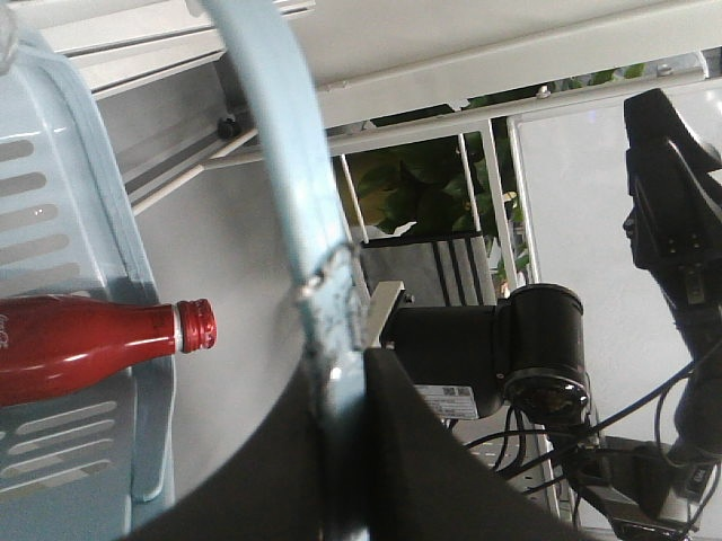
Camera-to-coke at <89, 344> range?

0.271 m

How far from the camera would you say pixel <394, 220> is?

1.874 m

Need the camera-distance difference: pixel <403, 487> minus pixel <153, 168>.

-1.269 m

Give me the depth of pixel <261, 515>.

0.062 m

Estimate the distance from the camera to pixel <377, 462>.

0.091 m

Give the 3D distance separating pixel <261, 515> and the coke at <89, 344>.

0.239 m

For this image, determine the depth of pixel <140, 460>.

0.280 m

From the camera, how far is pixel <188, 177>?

1.345 m

